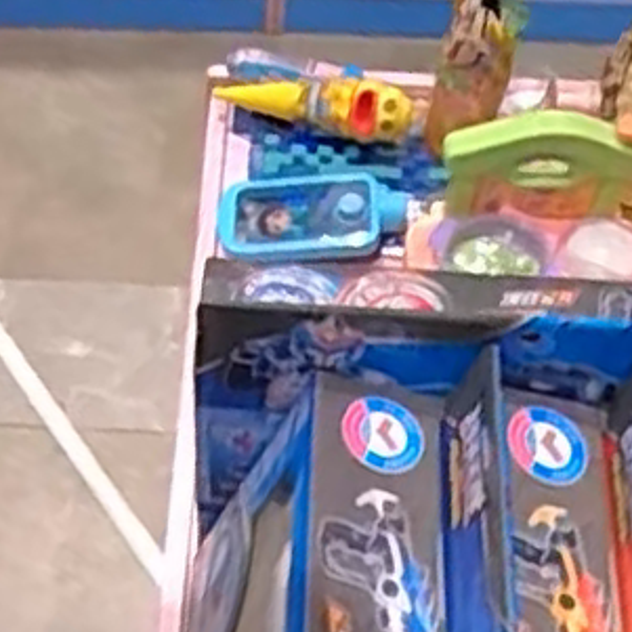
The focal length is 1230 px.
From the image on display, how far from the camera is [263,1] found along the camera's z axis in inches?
89.21

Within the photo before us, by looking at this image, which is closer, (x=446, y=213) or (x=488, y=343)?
(x=488, y=343)

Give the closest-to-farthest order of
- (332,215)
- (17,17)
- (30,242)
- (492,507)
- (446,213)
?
(492,507)
(446,213)
(332,215)
(30,242)
(17,17)

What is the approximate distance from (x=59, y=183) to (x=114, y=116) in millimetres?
184

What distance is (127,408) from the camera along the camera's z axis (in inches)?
70.47

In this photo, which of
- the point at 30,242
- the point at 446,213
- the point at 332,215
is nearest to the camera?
the point at 446,213

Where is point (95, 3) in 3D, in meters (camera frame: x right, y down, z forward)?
(-0.418, -0.595, 2.306)

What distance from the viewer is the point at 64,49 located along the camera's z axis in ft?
7.46

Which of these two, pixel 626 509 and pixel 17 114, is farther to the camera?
pixel 17 114

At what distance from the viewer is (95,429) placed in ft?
5.81

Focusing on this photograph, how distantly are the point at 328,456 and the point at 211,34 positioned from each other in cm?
180.0

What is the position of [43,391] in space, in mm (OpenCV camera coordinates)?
(-408, 113, 1820)

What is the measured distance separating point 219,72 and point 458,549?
490mm

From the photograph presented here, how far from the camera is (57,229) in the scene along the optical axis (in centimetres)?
201.2

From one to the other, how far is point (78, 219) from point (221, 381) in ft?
5.06

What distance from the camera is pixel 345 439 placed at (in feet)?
1.68

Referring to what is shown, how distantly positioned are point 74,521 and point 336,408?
4.095 ft

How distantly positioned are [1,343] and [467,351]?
1.45 m

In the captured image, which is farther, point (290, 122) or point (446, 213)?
point (290, 122)

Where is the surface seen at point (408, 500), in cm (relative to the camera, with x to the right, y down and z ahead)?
(3.7, 7.5, 50.6)

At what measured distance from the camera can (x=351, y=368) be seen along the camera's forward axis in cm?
52.4

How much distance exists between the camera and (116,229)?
2.00 meters

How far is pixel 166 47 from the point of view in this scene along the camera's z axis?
2252mm
